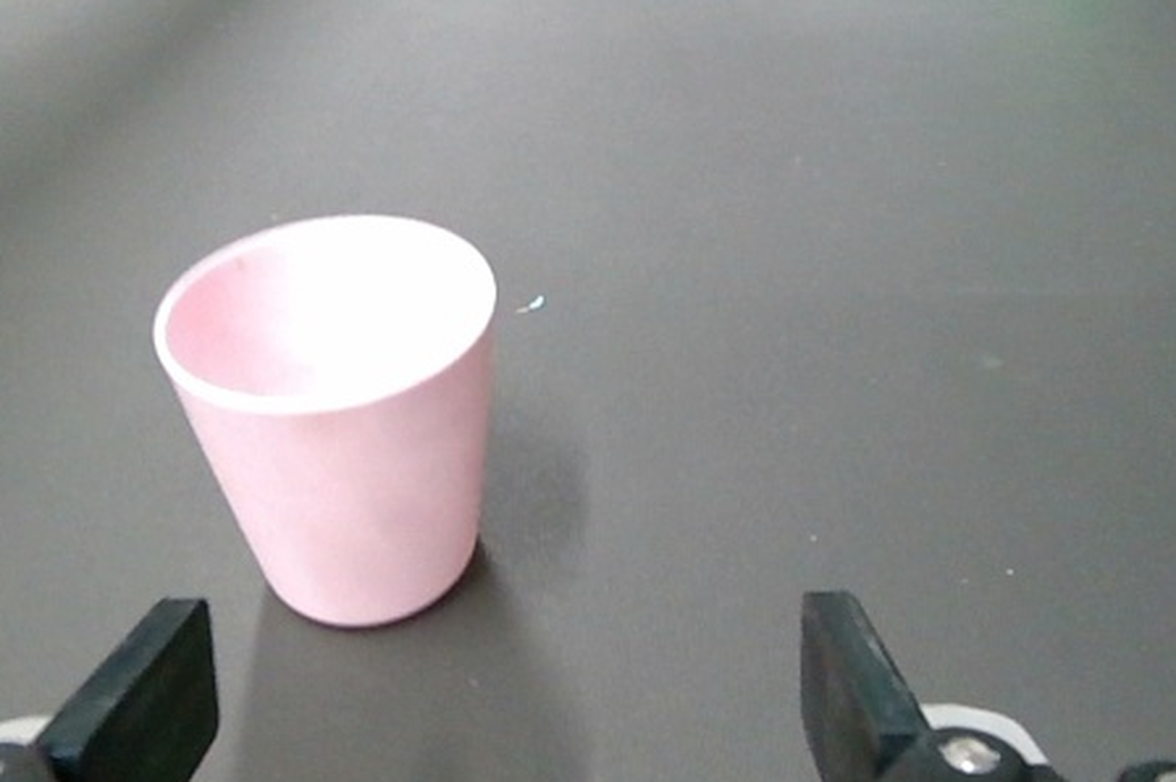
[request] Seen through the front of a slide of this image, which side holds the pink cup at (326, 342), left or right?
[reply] Left
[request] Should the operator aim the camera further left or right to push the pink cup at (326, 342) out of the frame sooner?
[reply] Right
